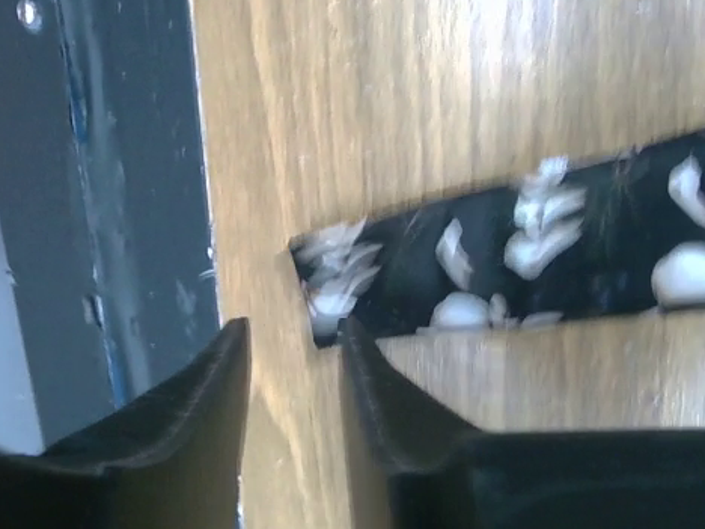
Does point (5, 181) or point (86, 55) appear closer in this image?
point (86, 55)

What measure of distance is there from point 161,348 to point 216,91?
0.10 meters

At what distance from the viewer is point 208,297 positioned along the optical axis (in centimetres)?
21.1

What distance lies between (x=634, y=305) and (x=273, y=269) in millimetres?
107

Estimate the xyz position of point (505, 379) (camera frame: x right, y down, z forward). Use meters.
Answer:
(0.042, 0.031, 0.165)

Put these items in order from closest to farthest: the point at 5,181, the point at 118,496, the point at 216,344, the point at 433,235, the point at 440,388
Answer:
the point at 118,496, the point at 216,344, the point at 433,235, the point at 440,388, the point at 5,181

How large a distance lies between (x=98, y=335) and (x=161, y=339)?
3.6cm

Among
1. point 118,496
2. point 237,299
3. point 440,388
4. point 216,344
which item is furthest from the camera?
point 237,299

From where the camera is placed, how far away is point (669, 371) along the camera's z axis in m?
0.14

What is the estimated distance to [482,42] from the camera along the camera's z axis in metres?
0.14

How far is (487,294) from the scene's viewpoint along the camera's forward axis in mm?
146

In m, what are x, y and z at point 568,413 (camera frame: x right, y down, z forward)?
(0.057, 0.039, 0.159)

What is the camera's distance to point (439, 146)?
0.516 ft

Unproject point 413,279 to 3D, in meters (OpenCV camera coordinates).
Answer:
(0.016, 0.004, 0.154)

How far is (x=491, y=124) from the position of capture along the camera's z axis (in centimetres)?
14.9

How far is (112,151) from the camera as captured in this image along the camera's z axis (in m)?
0.22

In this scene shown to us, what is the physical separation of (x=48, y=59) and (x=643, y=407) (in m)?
0.23

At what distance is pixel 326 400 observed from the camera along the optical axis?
0.20m

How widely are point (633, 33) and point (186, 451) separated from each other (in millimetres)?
124

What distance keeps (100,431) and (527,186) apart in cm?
10.4

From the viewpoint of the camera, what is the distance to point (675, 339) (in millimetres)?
143

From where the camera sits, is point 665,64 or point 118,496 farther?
point 665,64

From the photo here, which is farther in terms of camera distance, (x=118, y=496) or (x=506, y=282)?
(x=506, y=282)
